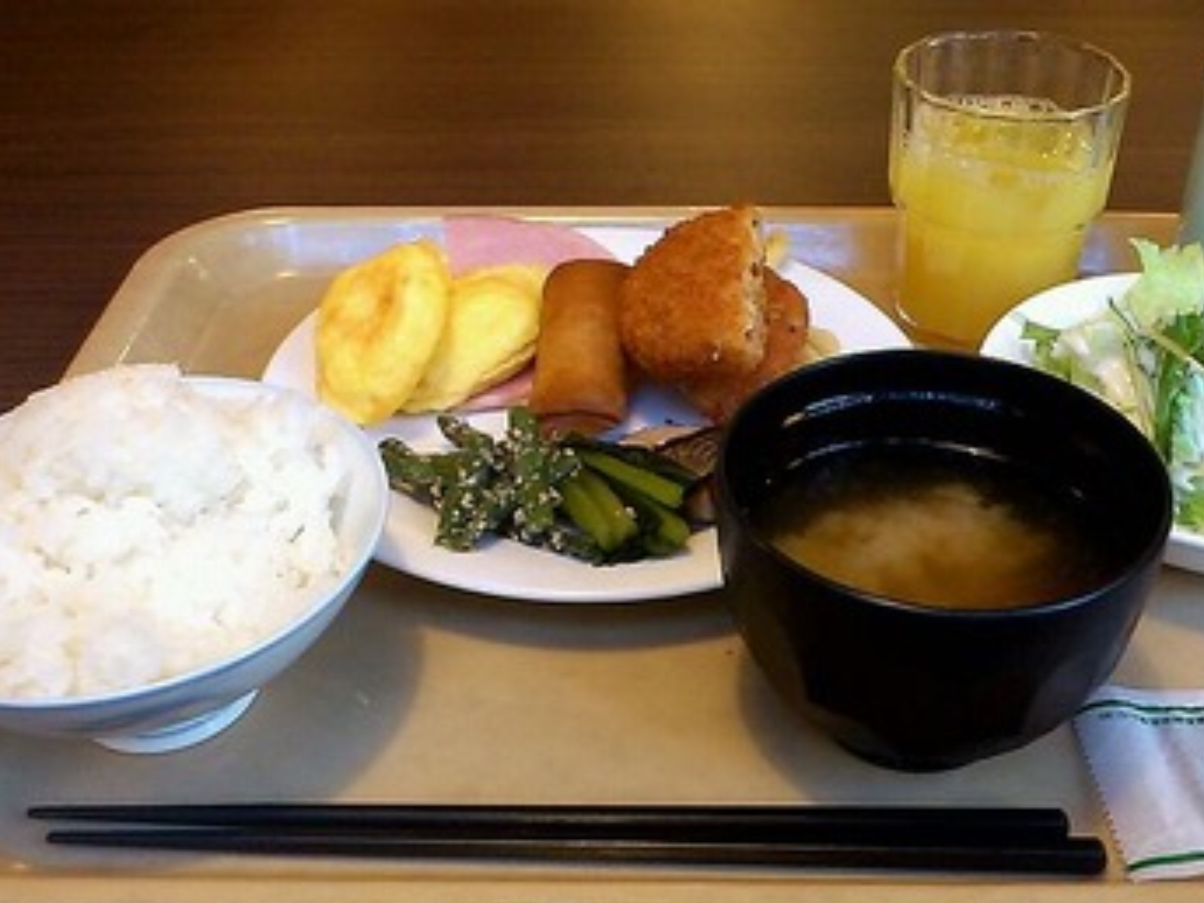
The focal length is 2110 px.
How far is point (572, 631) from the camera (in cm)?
50.5
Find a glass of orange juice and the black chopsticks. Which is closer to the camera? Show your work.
Glass of orange juice: at (995, 173), depth ≈ 59.7 cm
Black chopsticks: at (596, 838), depth ≈ 44.8 cm
Depths: 44.8 < 59.7
Closer to the camera: black chopsticks
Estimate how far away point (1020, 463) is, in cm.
48.4
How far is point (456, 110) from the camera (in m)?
0.775
